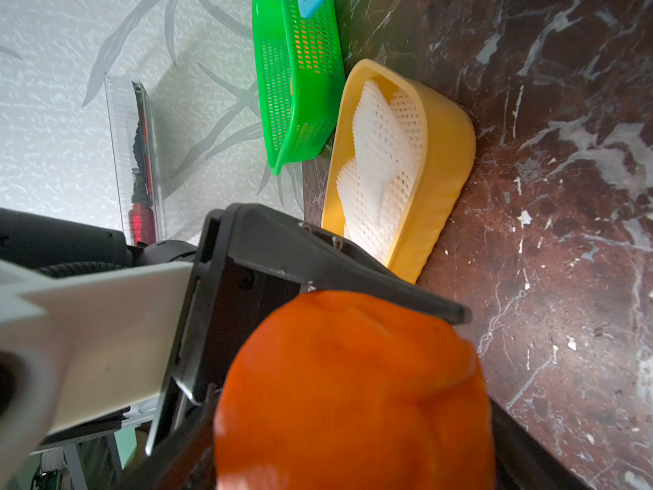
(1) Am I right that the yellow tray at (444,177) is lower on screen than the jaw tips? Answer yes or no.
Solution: No.
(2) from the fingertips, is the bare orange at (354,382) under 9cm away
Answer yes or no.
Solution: Yes
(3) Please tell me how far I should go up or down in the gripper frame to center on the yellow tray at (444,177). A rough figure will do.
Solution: It's 4cm up.
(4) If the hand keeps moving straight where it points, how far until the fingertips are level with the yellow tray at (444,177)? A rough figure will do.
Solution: About 15cm along the axis.
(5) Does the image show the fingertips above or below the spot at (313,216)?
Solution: In the image, the fingertips are below the spot at (313,216).
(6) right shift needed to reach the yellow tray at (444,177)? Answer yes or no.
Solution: Yes
